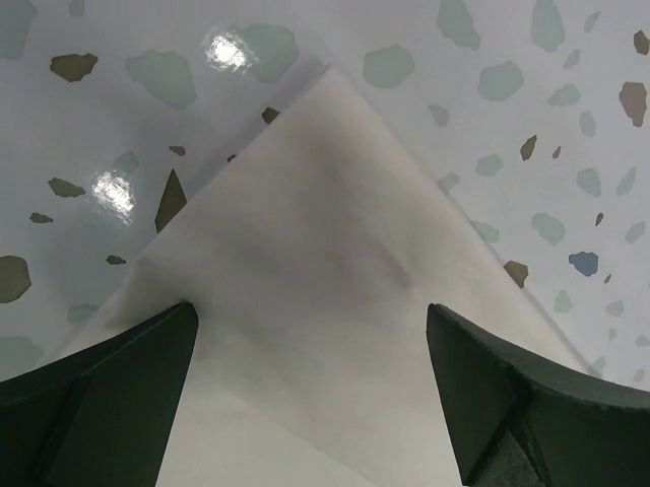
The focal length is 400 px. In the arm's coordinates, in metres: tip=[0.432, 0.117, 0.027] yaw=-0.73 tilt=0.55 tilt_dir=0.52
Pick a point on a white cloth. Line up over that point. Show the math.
White cloth: at (310, 258)
Going straight down, the gripper lands at: (304, 295)
Offset right in the image ≈ 0.002 m
Offset up in the image ≈ 0.016 m
Image right, in the arm's axes = (cos(yaw), sin(yaw)) = (cos(-0.73), sin(-0.73)) = (0.745, -0.667)
Image up, in the arm's axes = (-sin(yaw), cos(yaw)) = (0.667, 0.745)
Move = offset right * image right + offset up * image up = 0.002 * (0.745, -0.667) + 0.016 * (0.667, 0.745) = (0.012, 0.011) m
New position = tip + move = (0.432, 0.117) + (0.012, 0.011) = (0.444, 0.128) m
Distance to move = sqrt(0.012^2 + 0.011^2) = 0.016 m
Lined up to begin with (within 0.02 m)? 0.016 < 0.02, so yes
